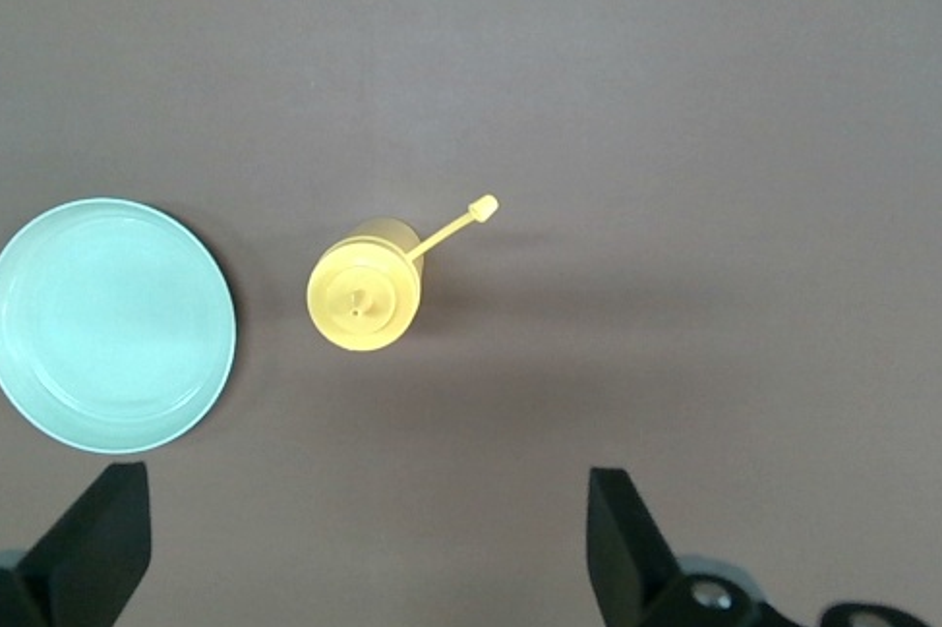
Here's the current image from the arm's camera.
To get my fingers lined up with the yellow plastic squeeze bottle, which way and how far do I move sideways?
18 millimeters left.
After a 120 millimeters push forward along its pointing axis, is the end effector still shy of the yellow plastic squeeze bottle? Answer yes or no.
Yes.
